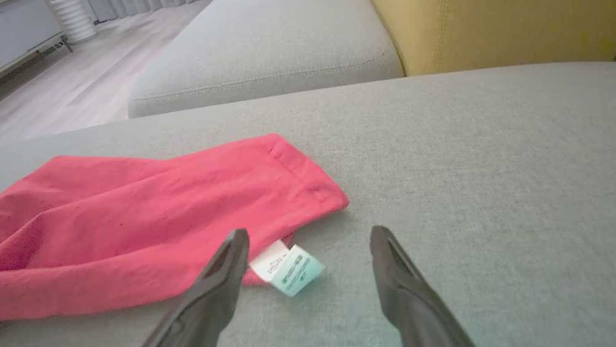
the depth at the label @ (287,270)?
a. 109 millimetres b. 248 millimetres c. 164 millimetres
c
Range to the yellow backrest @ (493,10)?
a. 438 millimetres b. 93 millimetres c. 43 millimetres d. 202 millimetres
a
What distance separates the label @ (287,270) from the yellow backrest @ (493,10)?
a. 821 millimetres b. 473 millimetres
b
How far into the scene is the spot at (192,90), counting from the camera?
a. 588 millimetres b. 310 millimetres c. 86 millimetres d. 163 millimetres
a
